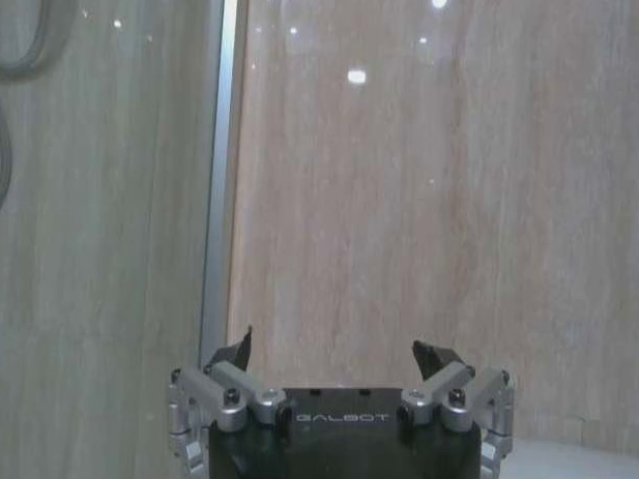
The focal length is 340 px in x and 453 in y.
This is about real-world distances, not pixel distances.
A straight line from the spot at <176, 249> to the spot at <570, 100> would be 0.614 m long.
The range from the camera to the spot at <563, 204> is 0.497 m.
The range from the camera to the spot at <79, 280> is 0.506 m.
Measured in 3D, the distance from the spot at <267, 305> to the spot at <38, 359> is 0.348 m.
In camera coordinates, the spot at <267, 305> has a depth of 0.519 m.
